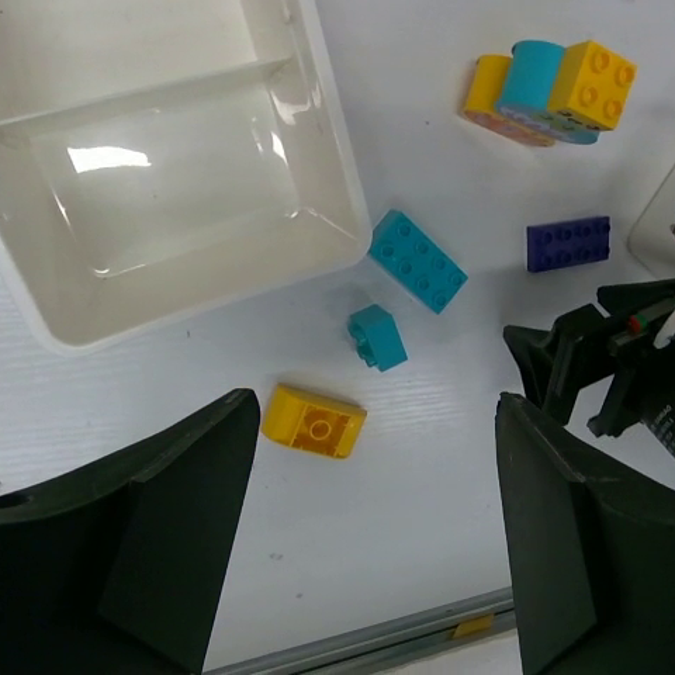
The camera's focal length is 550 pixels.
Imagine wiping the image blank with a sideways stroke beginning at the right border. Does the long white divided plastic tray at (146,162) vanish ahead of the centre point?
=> No.
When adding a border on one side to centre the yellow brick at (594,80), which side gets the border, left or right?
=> Right.
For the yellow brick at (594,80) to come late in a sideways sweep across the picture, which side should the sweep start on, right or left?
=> Left.
